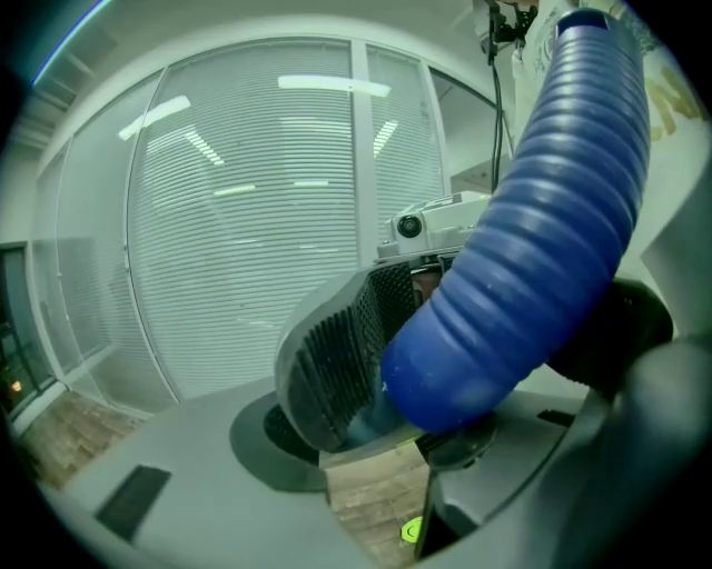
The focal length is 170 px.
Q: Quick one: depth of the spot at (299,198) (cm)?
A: It's roughly 66.4 centimeters from the lens.
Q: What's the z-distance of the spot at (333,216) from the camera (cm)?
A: Estimated at 71.7 centimeters.
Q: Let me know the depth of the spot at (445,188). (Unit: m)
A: Roughly 0.825 meters from the viewpoint.
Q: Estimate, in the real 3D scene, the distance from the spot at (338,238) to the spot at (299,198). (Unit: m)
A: That's roughly 0.249 meters.
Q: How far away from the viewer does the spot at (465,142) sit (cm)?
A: I'd estimate 182.1 centimeters.
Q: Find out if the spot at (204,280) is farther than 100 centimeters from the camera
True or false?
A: False.
